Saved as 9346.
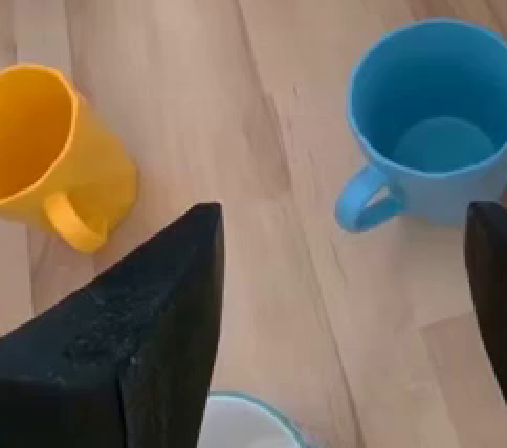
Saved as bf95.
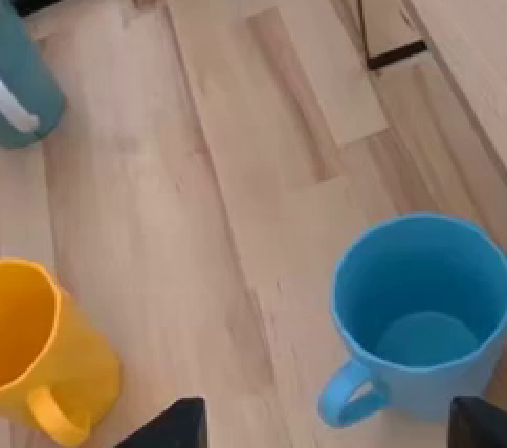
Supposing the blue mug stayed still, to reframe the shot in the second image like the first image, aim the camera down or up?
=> Down
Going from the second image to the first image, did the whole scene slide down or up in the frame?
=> Up
